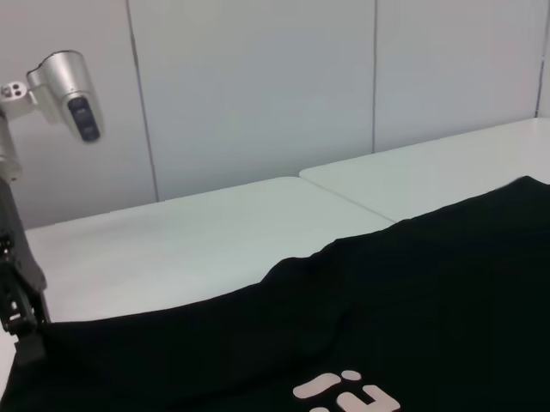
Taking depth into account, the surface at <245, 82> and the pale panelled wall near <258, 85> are 0.9 inches apart.
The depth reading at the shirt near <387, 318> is 17.0 inches.
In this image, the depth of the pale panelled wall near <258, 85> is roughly 32.2 inches.
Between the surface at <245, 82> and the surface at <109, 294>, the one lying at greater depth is the surface at <245, 82>.
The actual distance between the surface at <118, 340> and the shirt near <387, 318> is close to 8.6 inches.
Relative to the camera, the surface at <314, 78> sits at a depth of 33.7 inches.
